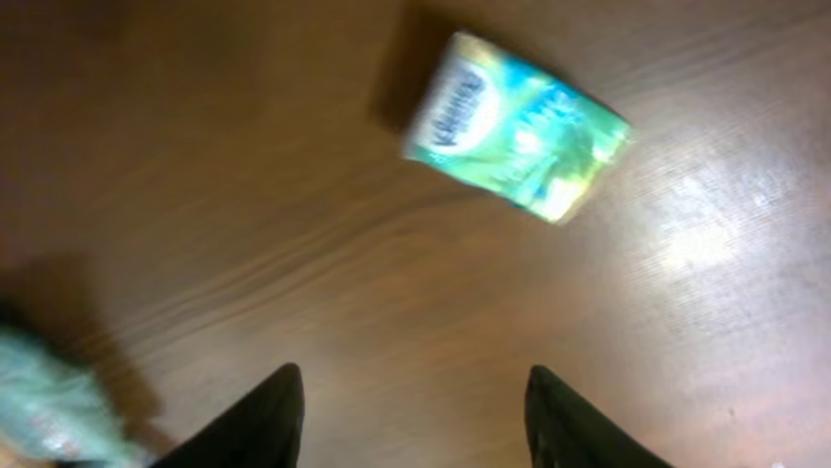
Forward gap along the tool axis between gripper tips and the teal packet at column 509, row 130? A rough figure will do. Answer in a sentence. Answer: Ignoring sideways offset, the teal packet at column 509, row 130 is ahead of the fingertips along the gripper's axis by 9 cm.
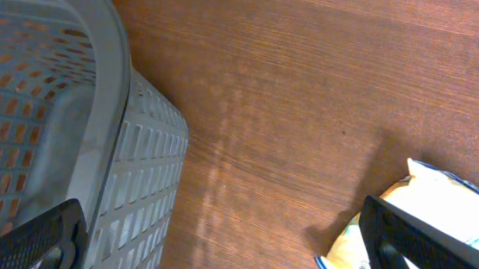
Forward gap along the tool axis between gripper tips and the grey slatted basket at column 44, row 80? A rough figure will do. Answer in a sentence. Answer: Ignoring sideways offset, the grey slatted basket at column 44, row 80 is ahead of the fingertips along the gripper's axis by 30 cm.
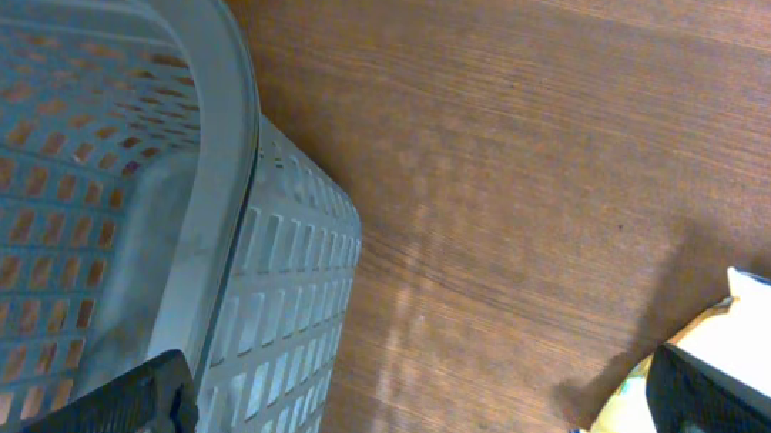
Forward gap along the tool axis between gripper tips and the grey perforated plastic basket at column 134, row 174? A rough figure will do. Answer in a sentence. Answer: Ignoring sideways offset, the grey perforated plastic basket at column 134, row 174 is ahead of the fingertips along the gripper's axis by 33 cm.
